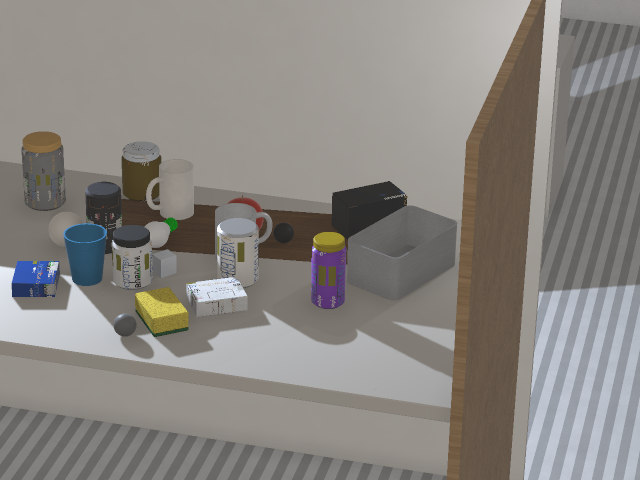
**How far does the bin at [396, 242] lie from the point of view of this shot?
1: 6.0 meters
2: 10.5 meters
3: 3.5 meters**
3

**From the viewpoint of this shot, is the block at [164, 263] under 4 meters away?
1: No
2: Yes**
2

**Judging from the image, how far is the block at [164, 263] from the ball at [125, 325]?
1: 0.5 meters
2: 0.2 meters**
2

**Range to the ball at [125, 325]?
1: 25.5 meters
2: 12.8 meters
3: 6.4 meters
4: 3.2 meters**
4

